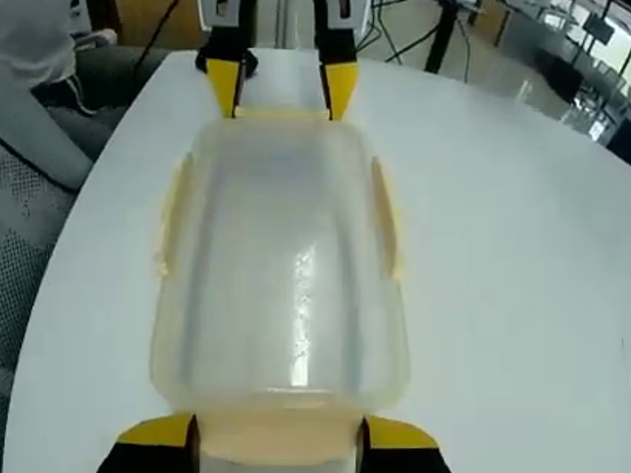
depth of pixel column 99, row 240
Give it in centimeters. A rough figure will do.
21 centimeters or so.
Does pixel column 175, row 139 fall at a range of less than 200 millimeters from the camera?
No
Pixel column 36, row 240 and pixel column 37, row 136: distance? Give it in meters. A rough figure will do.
Roughly 0.10 meters in a straight line.
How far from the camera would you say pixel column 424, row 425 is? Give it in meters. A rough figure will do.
Depth: 0.17 meters.
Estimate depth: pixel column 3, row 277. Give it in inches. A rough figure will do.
Pixel column 3, row 277 sits about 7 inches away.
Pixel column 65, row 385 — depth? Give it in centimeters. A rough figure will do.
I'd say 15 centimeters.
